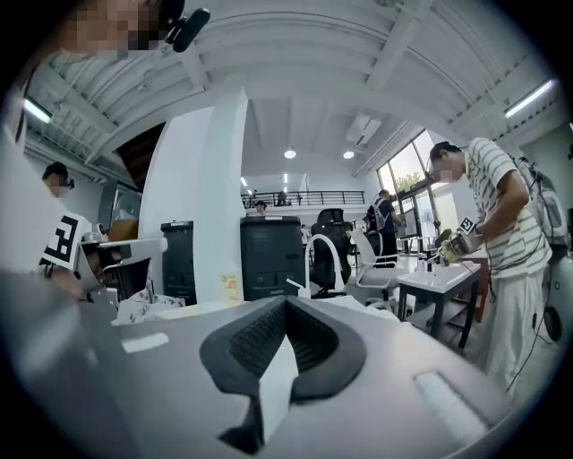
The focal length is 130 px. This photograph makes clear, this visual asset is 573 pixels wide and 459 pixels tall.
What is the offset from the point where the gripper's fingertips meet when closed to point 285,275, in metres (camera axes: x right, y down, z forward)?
(0.008, 0.307, 0.921)

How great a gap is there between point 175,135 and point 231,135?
124.4 centimetres

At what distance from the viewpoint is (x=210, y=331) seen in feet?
0.200

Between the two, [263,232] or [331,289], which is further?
[331,289]

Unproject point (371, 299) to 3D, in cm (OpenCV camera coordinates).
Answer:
(99.6, 81.2, 130.9)

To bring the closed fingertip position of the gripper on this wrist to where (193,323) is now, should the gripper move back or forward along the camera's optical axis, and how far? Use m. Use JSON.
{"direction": "back", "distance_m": 0.043}

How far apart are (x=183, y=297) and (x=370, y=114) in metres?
6.679

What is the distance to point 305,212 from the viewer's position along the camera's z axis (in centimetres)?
655.6

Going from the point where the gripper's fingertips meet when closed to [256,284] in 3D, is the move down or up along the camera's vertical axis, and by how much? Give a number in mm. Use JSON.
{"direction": "down", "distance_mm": 362}

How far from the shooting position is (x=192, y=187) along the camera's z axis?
5.691 ft

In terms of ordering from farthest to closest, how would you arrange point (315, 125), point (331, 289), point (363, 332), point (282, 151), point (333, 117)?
point (282, 151)
point (315, 125)
point (333, 117)
point (331, 289)
point (363, 332)

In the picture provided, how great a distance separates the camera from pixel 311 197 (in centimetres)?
681.2

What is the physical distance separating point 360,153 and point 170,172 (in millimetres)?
7758

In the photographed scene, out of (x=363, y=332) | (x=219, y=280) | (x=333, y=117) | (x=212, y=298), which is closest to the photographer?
(x=363, y=332)

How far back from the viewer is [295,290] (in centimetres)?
102.8

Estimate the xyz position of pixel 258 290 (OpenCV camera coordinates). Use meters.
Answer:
(-0.202, 0.457, 0.966)

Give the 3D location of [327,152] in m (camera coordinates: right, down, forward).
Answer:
(2.197, -3.996, 6.327)

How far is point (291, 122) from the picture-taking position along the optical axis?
471.2cm

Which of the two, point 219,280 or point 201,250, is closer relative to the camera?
point 219,280

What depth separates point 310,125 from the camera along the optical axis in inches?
190.37

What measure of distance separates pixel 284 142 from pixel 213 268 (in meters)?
6.792

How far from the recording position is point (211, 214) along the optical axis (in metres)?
0.711

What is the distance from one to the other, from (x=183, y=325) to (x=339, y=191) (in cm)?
759.3

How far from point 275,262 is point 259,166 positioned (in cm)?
641.8

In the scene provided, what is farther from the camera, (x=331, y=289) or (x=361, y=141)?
(x=361, y=141)

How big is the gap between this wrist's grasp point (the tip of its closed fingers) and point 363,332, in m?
0.070

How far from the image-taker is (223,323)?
2.71 inches
